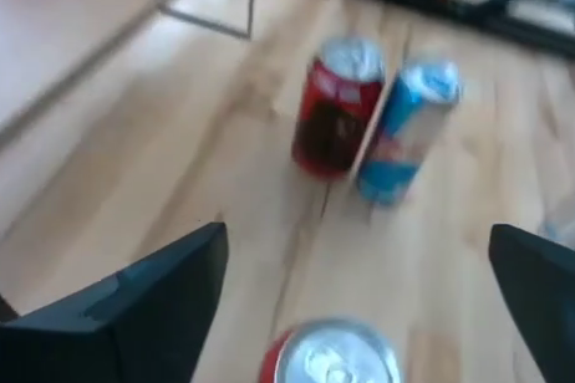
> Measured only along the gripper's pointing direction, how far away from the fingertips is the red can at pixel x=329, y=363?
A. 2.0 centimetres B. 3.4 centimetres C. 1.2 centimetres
B
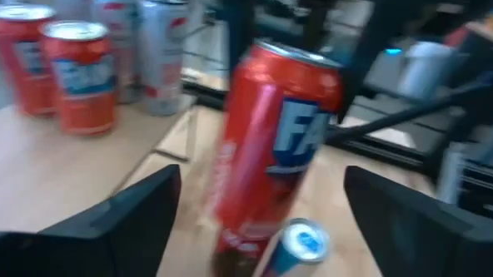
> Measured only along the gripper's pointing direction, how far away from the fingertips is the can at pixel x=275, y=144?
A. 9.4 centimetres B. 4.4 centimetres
B
